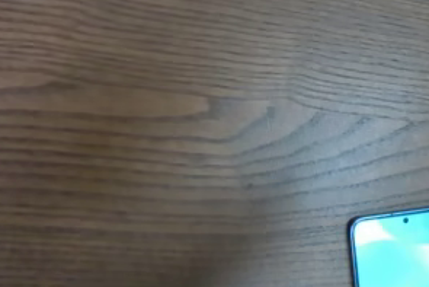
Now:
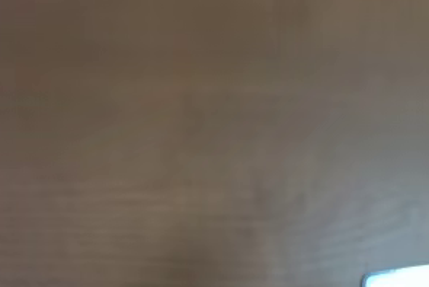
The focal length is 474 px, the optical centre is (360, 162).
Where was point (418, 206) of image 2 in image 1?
[423, 129]
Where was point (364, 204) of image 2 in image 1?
[355, 125]
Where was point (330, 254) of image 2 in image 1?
[310, 188]
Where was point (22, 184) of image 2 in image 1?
out of view
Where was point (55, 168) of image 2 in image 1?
out of view
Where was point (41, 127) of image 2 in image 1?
out of view
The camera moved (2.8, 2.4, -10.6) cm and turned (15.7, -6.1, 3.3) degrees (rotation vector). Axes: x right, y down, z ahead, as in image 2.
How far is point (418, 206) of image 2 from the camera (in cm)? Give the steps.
Match in image 1: (423, 129)
Lens distortion: small
Corrected for the turn = (423, 129) rotated by (-15.7, 6.1, -3.3) degrees = (479, 256)
Disparity in x = 479 − 418 = 61 px
Pixels from centre = 479 − 360 = 119 px
Depth = (focal length × move right − pixels from centre × move ahead) / disparity = (474 × 2.8 − 119 × (-10.6)) / 61 = (1327.2 − (-1261.4)) / 61 = 2588.6 / 61 = 42.4 cm
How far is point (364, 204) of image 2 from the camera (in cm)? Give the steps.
Match in image 1: (355, 125)
Lens distortion: small
Corrected for the turn = (355, 125) rotated by (-15.7, 6.1, -3.3) degrees = (408, 255)
Disparity in y = 255 − 204 = 51 px
Pixels from centre = 255 − 162 = 93 px
Depth = (focal length × move down − pixels from centre × move ahead) / disparity = (474 × 2.4 − 93 × (-10.6)) / 51 = (1137.6 − (-985.8)) / 51 = 2123.4 / 51 = 41.6 cm
